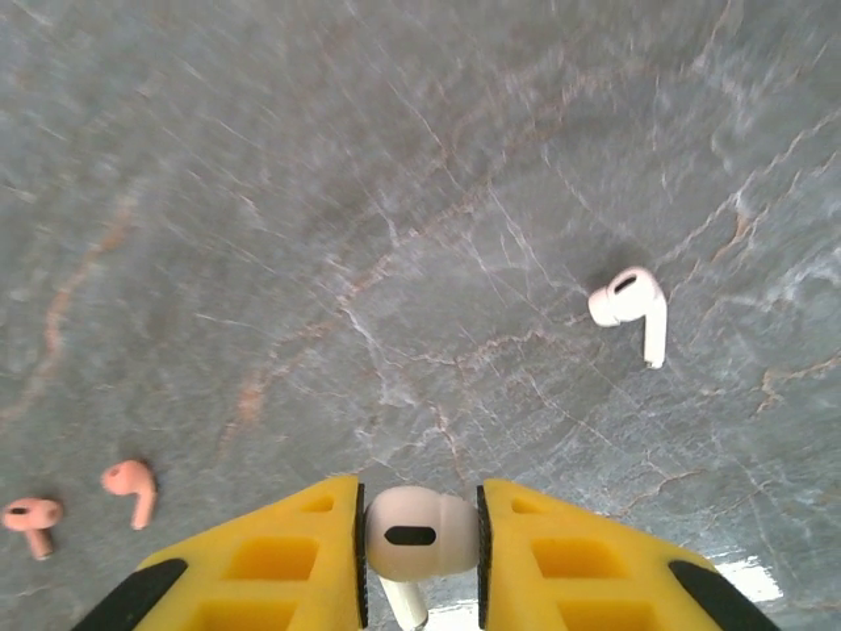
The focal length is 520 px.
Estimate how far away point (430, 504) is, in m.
0.087
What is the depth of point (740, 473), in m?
0.167
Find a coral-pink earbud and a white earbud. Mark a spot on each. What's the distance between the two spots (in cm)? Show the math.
Coral-pink earbud: pixel (126, 479), depth ≈ 22.7 cm
White earbud: pixel (632, 296), depth ≈ 15.8 cm
Difference in the image plane ≈ 21.2 cm
Depth difference = 22.7 - 15.8 = 6.9 cm
Distance = sqrt(difference in the image plane^2 + depth difference^2) = sqrt(21.2^2 + 6.9^2) = 22.3 cm
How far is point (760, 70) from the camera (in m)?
0.156
